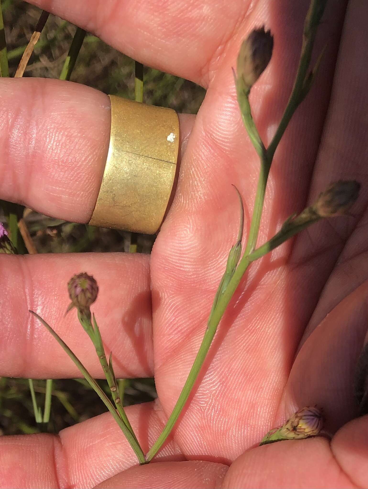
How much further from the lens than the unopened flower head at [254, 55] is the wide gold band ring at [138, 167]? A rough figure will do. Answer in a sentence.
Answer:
The wide gold band ring at [138, 167] is farther from the camera than the unopened flower head at [254, 55] by 40 millimeters.
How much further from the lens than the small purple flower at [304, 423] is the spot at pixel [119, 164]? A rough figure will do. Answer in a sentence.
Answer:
The spot at pixel [119, 164] is farther from the camera than the small purple flower at [304, 423] by 31 millimeters.
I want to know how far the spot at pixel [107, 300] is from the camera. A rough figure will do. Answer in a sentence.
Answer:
The z-distance from the camera to the spot at pixel [107, 300] is 144 millimeters.
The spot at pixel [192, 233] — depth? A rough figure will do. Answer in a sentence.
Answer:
The distance between the lens and the spot at pixel [192, 233] is 136 millimeters.
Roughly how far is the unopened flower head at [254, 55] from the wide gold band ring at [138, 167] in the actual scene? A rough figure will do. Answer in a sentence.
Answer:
The Euclidean distance from the unopened flower head at [254, 55] to the wide gold band ring at [138, 167] measures 46 millimeters.
